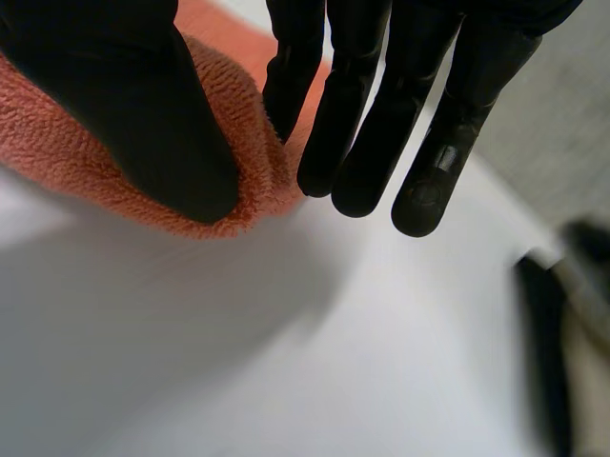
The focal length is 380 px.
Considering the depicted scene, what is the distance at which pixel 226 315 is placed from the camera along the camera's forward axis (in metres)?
0.14

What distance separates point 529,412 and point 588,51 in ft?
1.61

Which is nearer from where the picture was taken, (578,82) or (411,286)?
(411,286)

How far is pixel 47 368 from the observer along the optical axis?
0.331ft

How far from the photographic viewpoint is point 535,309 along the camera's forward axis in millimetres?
297

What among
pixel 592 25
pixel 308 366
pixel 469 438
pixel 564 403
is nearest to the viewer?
pixel 308 366

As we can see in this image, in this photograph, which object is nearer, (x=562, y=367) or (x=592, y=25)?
(x=562, y=367)

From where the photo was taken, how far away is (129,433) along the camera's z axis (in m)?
0.10

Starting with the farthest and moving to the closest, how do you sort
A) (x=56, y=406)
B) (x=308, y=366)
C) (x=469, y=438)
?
1. (x=469, y=438)
2. (x=308, y=366)
3. (x=56, y=406)

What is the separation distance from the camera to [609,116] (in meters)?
0.50

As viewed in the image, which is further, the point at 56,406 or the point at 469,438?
the point at 469,438

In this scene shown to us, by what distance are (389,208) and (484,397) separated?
0.446ft

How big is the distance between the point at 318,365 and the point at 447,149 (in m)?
0.10

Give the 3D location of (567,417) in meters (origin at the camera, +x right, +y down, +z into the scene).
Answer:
(0.151, 0.109, 0.212)

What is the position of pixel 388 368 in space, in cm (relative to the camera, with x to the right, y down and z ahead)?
(4.1, 6.8, 17.7)

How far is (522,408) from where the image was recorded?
0.22m

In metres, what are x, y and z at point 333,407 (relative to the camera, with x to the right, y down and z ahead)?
(0.012, 0.071, 0.146)

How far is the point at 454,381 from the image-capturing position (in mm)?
201

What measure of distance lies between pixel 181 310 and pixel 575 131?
59.7cm

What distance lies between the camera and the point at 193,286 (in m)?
0.14

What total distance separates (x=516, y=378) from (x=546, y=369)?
0.090 ft

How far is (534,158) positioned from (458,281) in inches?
15.20

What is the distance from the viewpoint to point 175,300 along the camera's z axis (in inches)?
5.27
